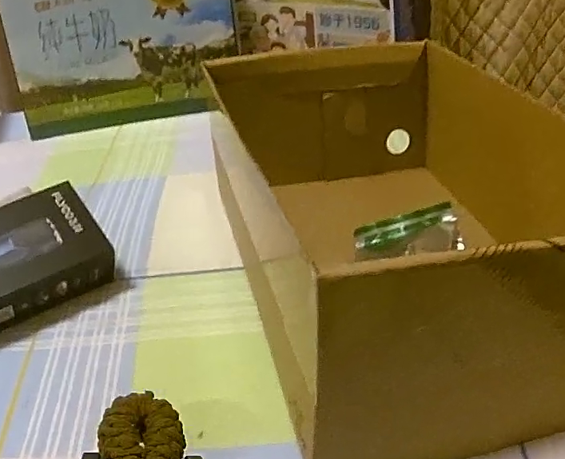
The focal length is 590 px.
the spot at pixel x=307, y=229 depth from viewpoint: 0.498 meters
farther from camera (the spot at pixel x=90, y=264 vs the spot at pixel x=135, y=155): the spot at pixel x=135, y=155
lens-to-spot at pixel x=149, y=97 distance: 0.719 meters
